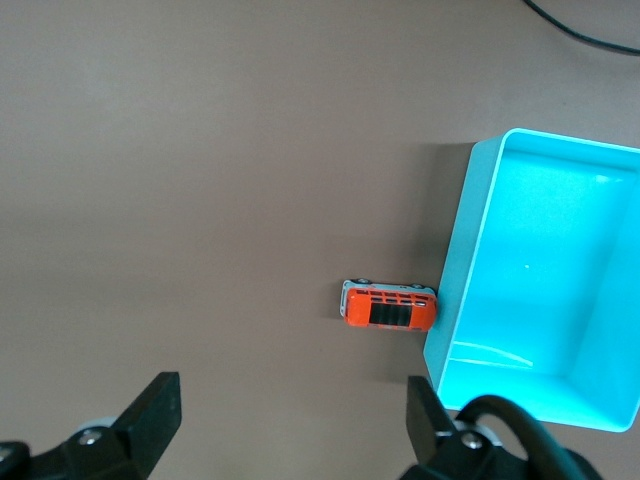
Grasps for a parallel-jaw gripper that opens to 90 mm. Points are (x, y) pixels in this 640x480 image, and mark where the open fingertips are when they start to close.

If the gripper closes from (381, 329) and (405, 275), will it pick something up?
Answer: Yes

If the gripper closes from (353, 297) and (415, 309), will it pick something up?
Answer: No

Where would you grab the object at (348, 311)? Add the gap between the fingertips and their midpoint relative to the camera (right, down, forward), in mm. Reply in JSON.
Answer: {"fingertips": [[380, 331], [393, 273]], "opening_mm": 82, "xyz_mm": [84, 80, 504]}

